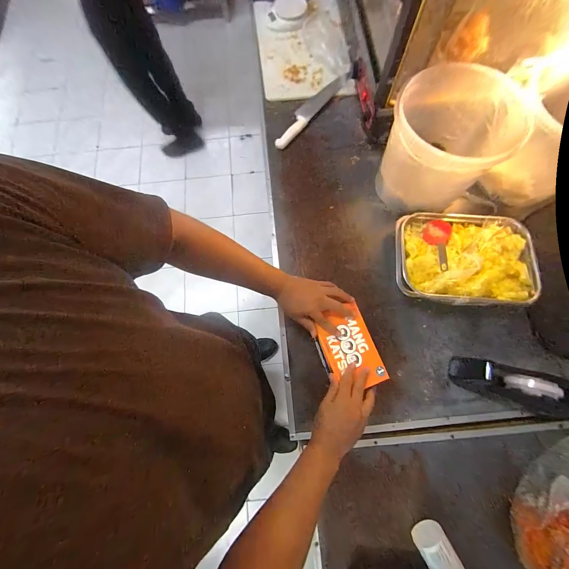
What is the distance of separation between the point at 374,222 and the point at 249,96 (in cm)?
196.3

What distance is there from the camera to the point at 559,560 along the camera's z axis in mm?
456

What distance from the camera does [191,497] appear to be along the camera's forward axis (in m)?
0.378

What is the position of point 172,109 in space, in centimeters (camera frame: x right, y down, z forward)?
(-73.8, -115.4, 169.4)

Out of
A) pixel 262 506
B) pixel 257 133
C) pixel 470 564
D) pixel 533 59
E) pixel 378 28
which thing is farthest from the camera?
pixel 257 133

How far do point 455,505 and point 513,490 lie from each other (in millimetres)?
110

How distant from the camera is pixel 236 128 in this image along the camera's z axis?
5.721 feet

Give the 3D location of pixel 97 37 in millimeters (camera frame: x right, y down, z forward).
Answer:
(-1319, -1744, 1815)

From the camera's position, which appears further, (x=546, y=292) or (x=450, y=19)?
(x=546, y=292)

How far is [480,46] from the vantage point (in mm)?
537

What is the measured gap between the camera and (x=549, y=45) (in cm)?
50.3

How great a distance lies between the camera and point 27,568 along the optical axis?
11.23 inches

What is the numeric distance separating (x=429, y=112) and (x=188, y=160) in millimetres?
1600

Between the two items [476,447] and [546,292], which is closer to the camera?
[476,447]

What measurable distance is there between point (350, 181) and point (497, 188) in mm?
360

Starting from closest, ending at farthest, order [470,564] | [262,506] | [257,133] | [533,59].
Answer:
[262,506]
[470,564]
[533,59]
[257,133]

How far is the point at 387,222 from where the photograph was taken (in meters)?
0.683

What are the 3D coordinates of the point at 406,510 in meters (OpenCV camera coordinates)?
(0.244, 0.451, 0.513)

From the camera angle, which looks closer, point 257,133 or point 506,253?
point 506,253

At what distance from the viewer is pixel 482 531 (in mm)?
474

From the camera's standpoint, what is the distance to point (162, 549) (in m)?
0.324

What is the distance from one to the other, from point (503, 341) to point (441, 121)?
535 millimetres

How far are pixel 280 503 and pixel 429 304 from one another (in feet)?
1.658
